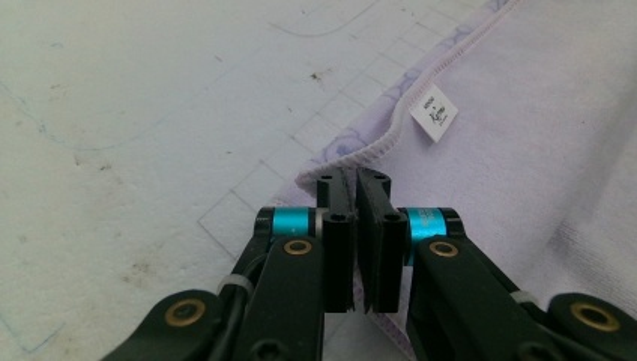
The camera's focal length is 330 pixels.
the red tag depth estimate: not in this picture
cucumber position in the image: no cucumber in view
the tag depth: 0.166 meters
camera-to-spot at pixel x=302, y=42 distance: 0.195 meters
